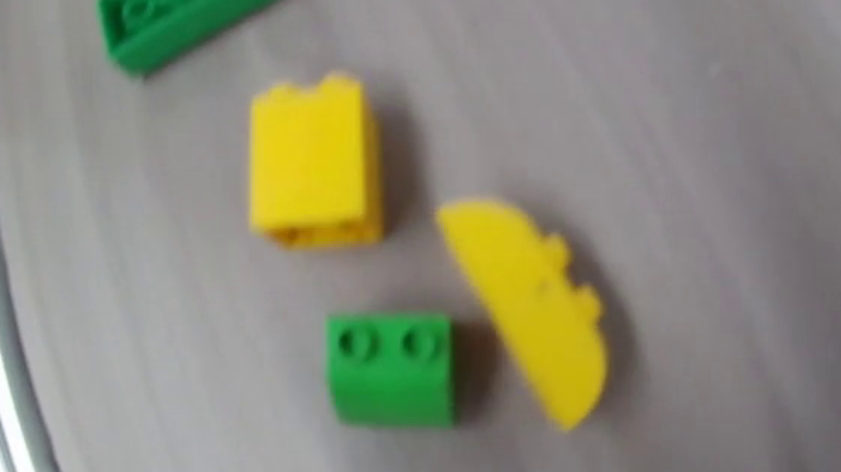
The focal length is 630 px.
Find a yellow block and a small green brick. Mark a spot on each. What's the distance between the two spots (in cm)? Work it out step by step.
Yellow block: pixel (314, 158), depth ≈ 16.4 cm
Small green brick: pixel (392, 367), depth ≈ 15.4 cm
Difference across the image ≈ 5.8 cm
Depth difference = 16.4 - 15.4 = 1.0 cm
Straight-line distance = sqrt(difference across the image^2 + depth difference^2) = sqrt(5.8^2 + 1.0^2) = 5.9 cm
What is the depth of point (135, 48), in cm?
18.9
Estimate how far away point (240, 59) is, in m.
0.206
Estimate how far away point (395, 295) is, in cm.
18.7
